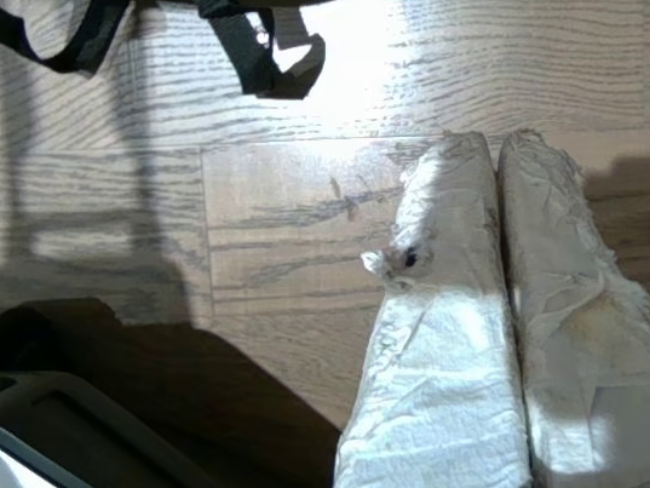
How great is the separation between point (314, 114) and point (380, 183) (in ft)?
0.235

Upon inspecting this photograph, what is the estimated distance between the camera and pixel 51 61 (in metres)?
0.592

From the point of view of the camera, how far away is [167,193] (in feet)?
2.011

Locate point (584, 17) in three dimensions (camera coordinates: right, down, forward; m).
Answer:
(0.187, -0.164, 0.541)

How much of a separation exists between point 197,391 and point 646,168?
1.277ft

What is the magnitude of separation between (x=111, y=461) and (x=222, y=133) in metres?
0.269

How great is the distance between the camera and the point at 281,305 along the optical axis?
0.619 m

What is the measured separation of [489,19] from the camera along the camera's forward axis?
553 millimetres

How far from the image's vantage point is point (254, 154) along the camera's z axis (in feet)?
1.962

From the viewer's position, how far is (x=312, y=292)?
613 mm

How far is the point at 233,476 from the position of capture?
60.0 cm

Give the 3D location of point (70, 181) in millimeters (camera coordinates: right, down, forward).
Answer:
(-192, -49, 623)

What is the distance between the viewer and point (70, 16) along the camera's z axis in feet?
1.954

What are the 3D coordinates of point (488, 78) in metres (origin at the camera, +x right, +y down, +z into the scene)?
(0.120, -0.122, 0.560)

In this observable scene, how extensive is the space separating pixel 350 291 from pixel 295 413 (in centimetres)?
11.0

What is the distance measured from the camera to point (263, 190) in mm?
602

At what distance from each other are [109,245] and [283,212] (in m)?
0.138

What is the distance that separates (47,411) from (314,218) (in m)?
0.250
